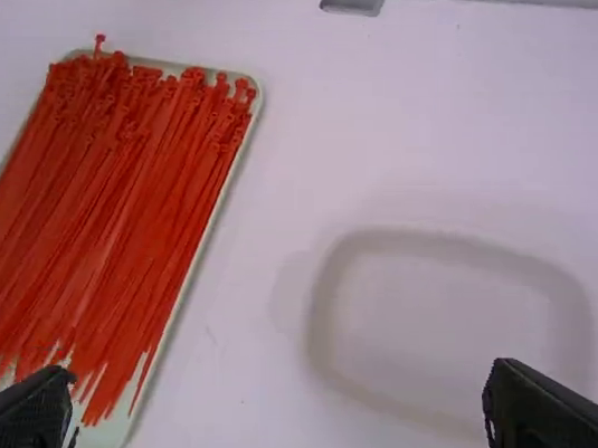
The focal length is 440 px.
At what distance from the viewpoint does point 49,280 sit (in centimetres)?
39.7

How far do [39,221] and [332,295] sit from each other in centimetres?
29.8

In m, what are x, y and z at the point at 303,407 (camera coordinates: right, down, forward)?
(0.003, 0.139, 0.331)

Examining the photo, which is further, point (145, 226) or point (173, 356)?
point (145, 226)

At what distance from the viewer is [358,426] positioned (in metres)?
0.32

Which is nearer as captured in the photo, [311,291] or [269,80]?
[311,291]

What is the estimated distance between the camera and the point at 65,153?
1.452 ft

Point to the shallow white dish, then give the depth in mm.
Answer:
[443, 322], 333 mm

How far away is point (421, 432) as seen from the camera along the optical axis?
1.019 feet

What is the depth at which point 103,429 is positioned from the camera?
0.35 metres

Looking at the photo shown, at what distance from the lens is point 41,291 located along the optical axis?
39.5 centimetres

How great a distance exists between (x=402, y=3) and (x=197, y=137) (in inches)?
9.82

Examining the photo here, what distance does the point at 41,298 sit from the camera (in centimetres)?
39.3

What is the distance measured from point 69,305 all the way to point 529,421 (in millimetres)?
396

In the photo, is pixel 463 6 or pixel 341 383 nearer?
pixel 341 383

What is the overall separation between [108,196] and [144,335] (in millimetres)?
140

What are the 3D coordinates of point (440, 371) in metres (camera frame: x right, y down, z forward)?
(0.103, 0.107, 0.322)

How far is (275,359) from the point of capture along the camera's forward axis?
0.35 meters
